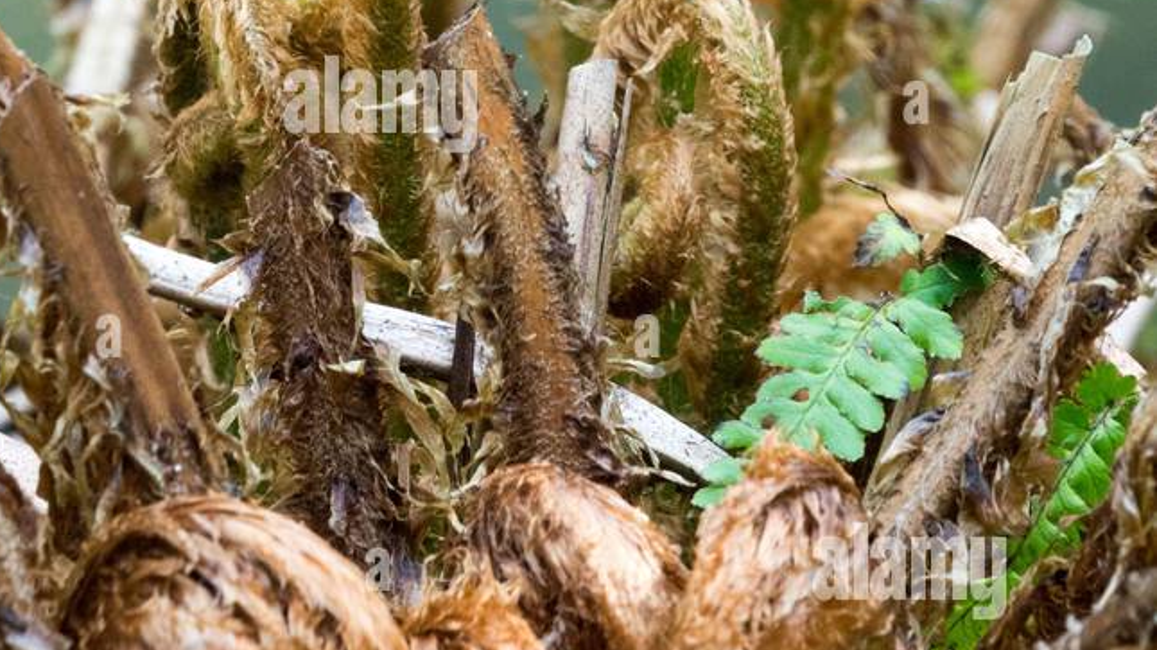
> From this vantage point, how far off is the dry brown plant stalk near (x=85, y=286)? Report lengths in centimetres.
roughly 30.7 centimetres
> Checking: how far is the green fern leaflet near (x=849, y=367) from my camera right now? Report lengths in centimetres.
roughly 32.5 centimetres
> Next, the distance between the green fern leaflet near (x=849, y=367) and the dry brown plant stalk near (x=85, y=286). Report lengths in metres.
roughly 0.065 metres
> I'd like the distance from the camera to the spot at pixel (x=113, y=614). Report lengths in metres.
roughly 0.287 metres
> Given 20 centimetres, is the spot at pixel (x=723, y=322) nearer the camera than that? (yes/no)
no
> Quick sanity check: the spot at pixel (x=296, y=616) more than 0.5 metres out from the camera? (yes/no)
no
